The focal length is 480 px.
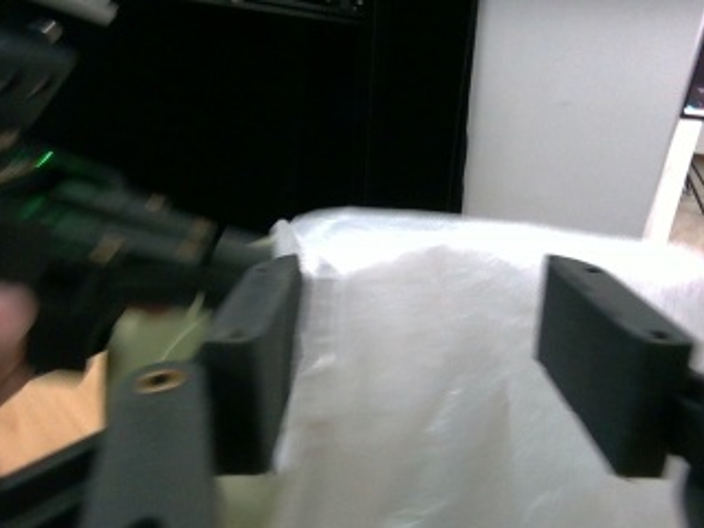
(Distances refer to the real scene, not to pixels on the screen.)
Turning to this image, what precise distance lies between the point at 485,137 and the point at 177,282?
1.886 metres

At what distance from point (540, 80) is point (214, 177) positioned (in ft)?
3.859

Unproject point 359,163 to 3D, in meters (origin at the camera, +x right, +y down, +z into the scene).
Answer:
(0.029, -0.340, 1.629)

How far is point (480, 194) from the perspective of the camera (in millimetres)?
1942

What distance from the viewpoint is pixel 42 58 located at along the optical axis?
0.131 m

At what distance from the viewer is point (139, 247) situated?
0.131m

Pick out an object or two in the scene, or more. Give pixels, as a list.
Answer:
- bag (441, 331)

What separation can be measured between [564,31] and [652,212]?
2.267 ft

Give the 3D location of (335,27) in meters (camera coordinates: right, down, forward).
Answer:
(-0.047, -0.706, 1.426)

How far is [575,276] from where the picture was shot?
0.088m

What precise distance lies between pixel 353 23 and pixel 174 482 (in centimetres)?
157.5

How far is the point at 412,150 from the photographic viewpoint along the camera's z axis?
5.722ft

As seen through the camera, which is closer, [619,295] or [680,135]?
[619,295]

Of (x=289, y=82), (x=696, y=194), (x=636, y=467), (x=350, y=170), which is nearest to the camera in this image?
(x=636, y=467)

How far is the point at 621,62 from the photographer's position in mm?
1505

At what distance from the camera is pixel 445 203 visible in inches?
75.51

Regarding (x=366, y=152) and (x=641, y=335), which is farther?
(x=366, y=152)

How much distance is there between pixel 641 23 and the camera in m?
1.440
